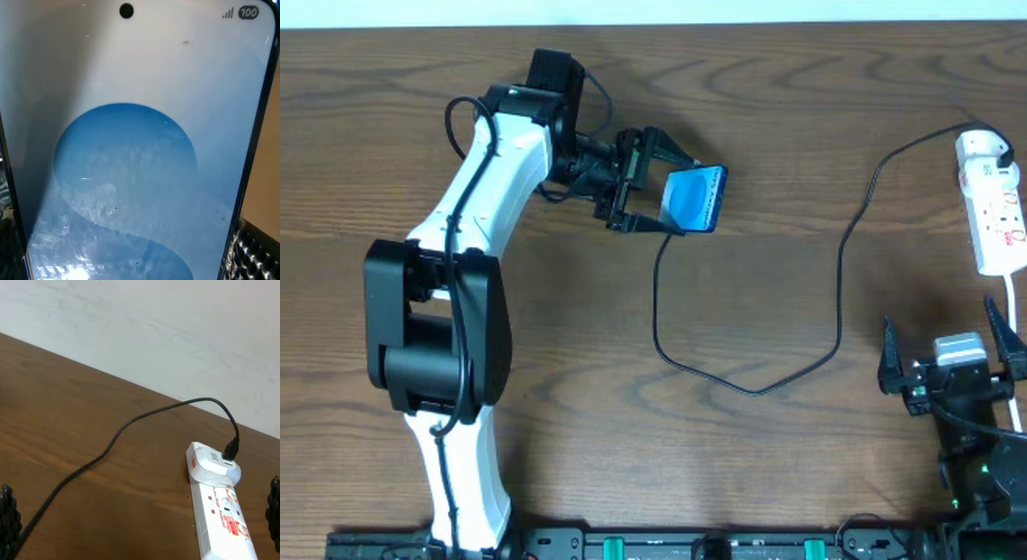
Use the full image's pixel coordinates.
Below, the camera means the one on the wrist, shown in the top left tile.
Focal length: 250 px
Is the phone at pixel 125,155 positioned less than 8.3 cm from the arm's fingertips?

yes

